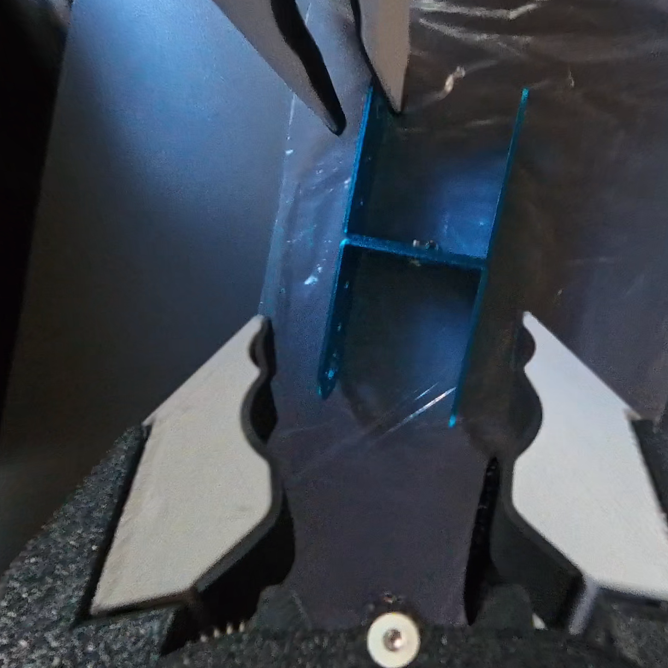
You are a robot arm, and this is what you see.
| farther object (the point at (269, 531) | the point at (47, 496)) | point at (47, 496) |
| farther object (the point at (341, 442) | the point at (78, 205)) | point at (78, 205) |
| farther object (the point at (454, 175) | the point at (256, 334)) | point at (454, 175) |
